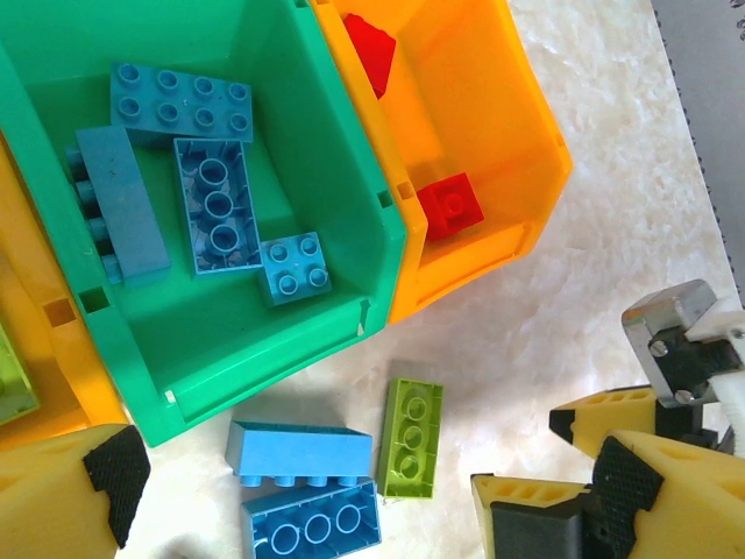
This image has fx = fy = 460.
### What forward advance puts the fingertips level with the green lego seen at (408, 460), in meters?
0.120 m.

### What forward advance puts the fingertips level with the red lego seen at (448, 200), in meters?
0.204 m.

### What forward advance puts the fingertips level with the light blue lego seen at (161, 105), in meters?
0.153 m.

### What forward advance puts the fingertips level with the green container seen at (187, 344), in meters?
0.114 m.

### Gripper needs to go left or right to reach the green lego seen at (408, 460)?
Right.

### How far left or right of the fingertips is the green container seen at (187, 344), in meters?
Left: 0.086 m.

### Identify whether the red lego seen at (448, 200) is left or right of the gripper in the image.
Right.

